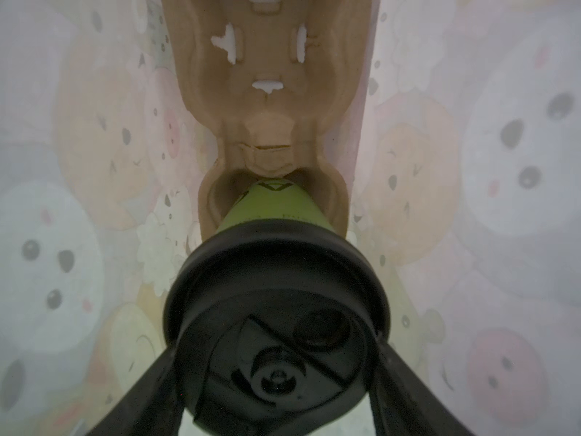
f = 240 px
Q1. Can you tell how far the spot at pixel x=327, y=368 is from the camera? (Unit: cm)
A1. 8.1

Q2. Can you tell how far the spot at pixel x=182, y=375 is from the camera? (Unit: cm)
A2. 7.3

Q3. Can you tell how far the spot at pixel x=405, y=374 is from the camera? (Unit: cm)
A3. 7.0

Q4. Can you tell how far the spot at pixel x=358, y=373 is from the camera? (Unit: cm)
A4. 8.1

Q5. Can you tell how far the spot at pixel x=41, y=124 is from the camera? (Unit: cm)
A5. 8.7

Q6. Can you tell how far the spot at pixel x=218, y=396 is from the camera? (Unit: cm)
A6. 8.0

